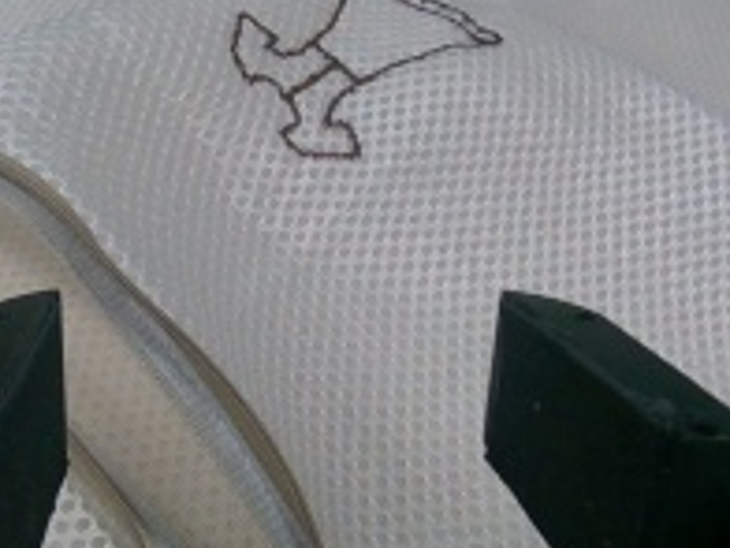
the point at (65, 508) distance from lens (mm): 154
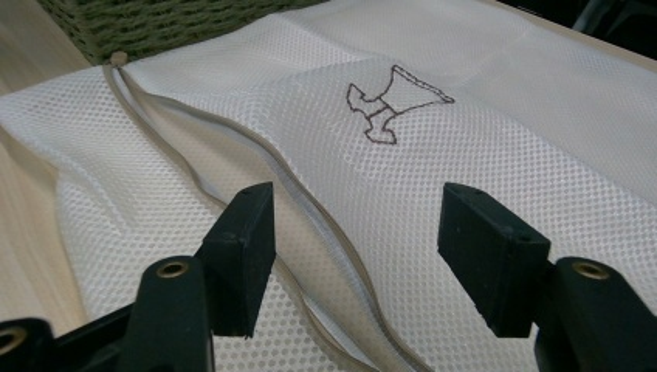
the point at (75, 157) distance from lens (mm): 186
